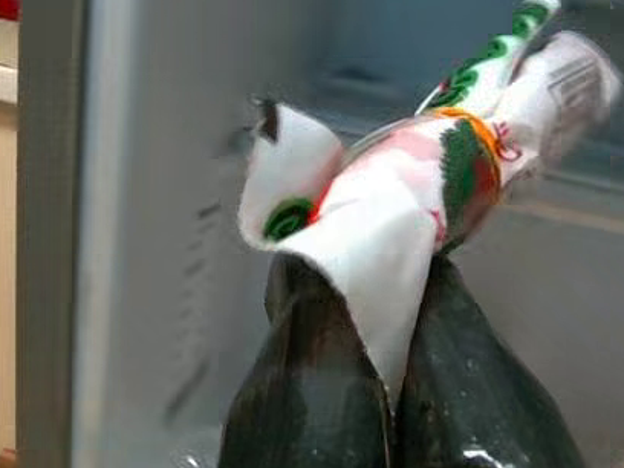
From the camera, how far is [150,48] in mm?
216

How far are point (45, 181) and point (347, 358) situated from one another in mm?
172

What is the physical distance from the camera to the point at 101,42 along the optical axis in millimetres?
193

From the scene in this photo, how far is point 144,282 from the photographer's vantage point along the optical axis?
25.7 cm

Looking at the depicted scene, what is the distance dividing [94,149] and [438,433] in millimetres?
173

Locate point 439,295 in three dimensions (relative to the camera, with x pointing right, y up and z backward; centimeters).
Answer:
(1.4, -0.7, -7.0)

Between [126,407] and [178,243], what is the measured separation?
0.075 m

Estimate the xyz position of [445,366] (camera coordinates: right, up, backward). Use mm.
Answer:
(14, -14, -64)

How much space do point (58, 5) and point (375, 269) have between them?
16.0 centimetres

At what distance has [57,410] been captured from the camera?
237 millimetres

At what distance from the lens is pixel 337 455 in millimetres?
58

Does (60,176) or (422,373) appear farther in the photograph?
(60,176)

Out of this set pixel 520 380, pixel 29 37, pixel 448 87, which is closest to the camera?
pixel 520 380

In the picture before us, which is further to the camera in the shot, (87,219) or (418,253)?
(87,219)

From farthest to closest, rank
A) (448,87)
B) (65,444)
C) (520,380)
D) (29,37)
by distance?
(65,444), (29,37), (448,87), (520,380)

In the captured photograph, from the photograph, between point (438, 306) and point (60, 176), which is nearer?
point (438, 306)

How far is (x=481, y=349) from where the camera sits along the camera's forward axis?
6.5 cm

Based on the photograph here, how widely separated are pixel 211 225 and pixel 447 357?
0.858 ft

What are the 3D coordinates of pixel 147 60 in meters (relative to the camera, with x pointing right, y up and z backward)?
(-0.058, 0.061, -0.216)

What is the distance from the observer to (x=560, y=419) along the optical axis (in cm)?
6.3

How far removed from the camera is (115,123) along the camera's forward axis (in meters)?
0.209

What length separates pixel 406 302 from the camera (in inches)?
2.66

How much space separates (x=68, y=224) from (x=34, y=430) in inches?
3.50
